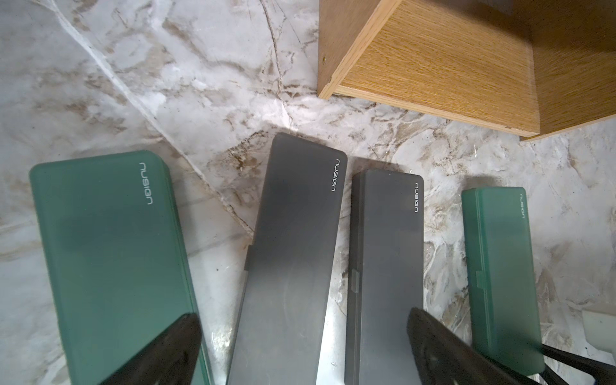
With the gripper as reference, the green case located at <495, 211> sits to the right.
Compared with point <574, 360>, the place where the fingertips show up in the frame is higher.
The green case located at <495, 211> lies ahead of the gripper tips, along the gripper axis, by 151 millimeters.
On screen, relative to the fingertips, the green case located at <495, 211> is higher.
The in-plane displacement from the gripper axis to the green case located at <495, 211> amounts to 216 millimeters to the right and 33 millimeters down.
